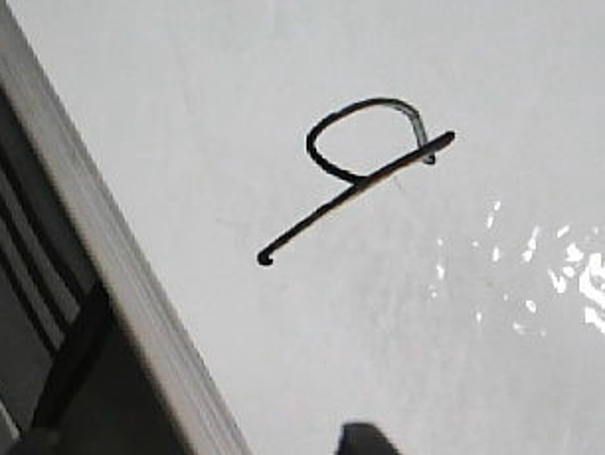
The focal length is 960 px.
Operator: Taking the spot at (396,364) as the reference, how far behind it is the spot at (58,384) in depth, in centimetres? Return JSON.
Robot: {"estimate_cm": 26.0}
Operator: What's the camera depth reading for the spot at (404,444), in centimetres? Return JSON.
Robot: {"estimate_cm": 32.0}
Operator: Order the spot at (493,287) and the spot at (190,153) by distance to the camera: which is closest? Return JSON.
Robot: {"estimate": "spot at (493,287)"}
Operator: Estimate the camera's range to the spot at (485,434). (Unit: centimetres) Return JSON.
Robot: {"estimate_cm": 30.9}
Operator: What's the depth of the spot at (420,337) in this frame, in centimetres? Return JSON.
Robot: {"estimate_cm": 31.9}
